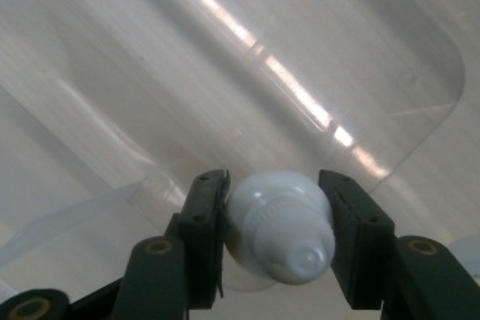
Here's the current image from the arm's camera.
Prompt: For my lab report, what is the width of the small white bottle at pixel <279, 212> (cm)? Reply in plain English.
Response: The small white bottle at pixel <279, 212>: about 2.6 centimeters.

Prompt: In this picture, how far from the camera is the small white bottle at pixel <279, 212> (cm)? Reply in plain English.
Response: 7.5 centimeters, roughly.

